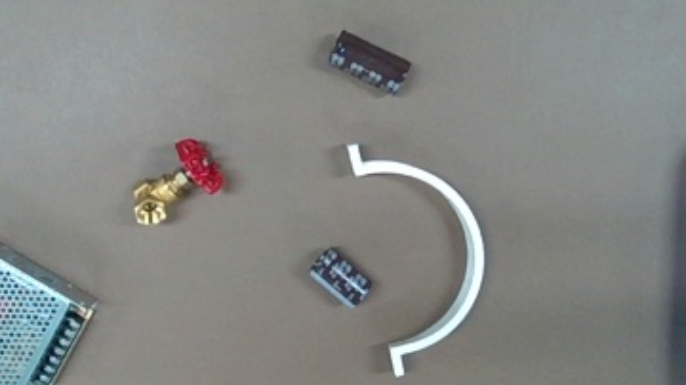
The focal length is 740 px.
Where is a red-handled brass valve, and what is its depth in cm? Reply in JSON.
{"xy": [157, 193], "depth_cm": 60.2}
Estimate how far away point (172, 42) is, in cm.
61.5
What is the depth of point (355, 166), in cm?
59.9
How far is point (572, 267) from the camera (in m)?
0.63
